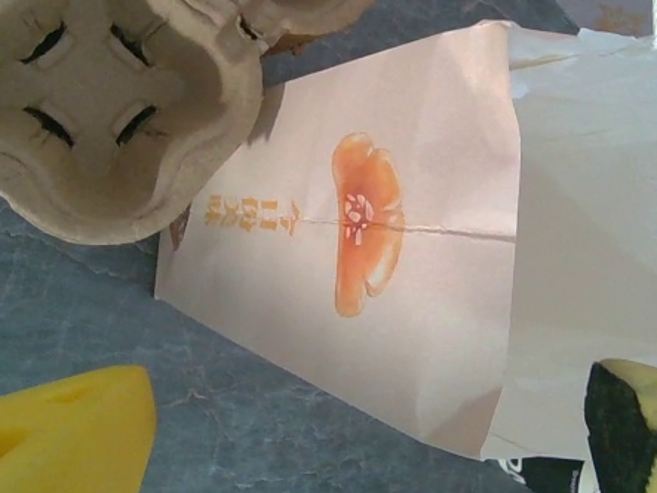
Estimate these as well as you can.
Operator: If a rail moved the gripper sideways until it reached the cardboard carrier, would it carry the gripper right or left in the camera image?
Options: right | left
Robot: left
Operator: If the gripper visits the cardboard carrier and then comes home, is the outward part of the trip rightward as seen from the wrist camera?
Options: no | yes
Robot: no
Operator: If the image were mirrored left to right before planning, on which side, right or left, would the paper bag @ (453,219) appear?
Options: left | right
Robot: left
